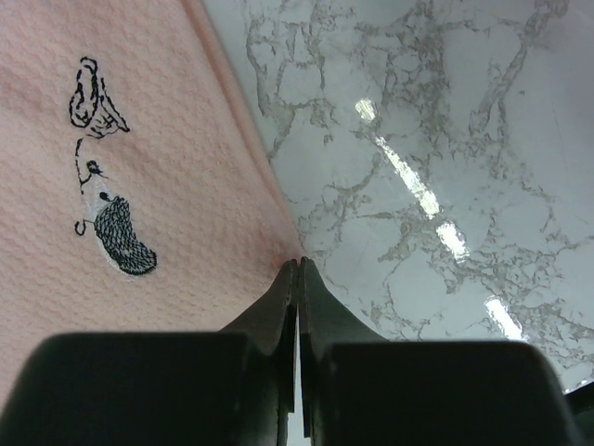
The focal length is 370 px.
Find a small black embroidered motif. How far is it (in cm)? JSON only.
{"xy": [94, 111], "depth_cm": 13.2}
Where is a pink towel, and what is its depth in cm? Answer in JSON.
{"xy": [131, 149], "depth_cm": 13.7}
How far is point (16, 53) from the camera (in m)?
0.127
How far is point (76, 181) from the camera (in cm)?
13.9
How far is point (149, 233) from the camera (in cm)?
14.6
